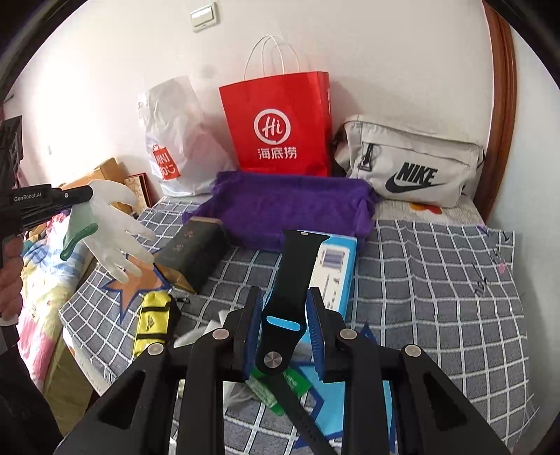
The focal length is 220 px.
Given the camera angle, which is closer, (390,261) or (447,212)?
(390,261)

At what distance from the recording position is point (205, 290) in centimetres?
32.7

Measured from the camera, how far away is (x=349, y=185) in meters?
0.452

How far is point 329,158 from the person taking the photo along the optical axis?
1.547 ft

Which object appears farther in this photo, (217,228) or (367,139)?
(367,139)

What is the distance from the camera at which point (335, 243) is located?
28.7 centimetres

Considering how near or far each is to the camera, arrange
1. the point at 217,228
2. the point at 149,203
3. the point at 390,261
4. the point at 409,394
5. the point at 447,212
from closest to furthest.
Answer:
the point at 409,394 < the point at 390,261 < the point at 217,228 < the point at 447,212 < the point at 149,203

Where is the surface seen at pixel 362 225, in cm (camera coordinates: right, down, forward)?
(13.0, -2.1, 34.4)

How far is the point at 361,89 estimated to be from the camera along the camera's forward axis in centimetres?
41.8

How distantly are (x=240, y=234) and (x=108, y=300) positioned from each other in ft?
1.058

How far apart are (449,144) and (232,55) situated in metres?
0.585

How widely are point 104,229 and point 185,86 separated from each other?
0.385 m

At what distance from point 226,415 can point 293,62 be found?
69.5 centimetres

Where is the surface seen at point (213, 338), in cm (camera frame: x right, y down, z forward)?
(-2.6, 3.7, 7.0)

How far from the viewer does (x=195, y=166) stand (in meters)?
0.480

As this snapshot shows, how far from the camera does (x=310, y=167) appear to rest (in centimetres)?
47.8

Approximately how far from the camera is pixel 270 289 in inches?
12.46

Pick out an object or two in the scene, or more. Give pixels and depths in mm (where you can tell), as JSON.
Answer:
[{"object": "black watch strap", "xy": [294, 280]}, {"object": "dark box", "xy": [194, 252], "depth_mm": 311}, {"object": "blue carton", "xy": [336, 266], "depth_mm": 260}, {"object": "yellow pouch", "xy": [154, 319], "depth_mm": 250}, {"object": "white glove", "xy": [116, 224], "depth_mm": 205}, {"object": "purple towel", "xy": [291, 207], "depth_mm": 457}]
